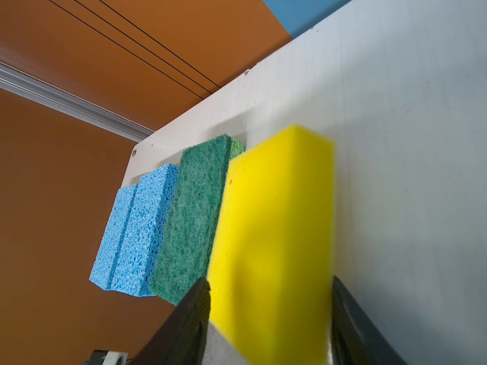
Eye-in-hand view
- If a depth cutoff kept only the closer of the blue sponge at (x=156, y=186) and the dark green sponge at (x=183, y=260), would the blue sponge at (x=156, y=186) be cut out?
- Yes.
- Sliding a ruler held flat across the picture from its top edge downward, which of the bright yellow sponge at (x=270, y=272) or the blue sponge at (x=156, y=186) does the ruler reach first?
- The blue sponge.
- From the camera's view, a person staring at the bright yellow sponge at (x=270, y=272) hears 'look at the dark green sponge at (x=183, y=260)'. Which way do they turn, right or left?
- Left.
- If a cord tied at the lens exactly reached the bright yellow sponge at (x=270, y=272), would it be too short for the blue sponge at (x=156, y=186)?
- Yes.
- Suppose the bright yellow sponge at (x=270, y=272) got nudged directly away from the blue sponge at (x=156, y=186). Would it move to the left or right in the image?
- Right.
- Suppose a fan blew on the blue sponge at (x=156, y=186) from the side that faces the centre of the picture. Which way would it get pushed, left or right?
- Left.
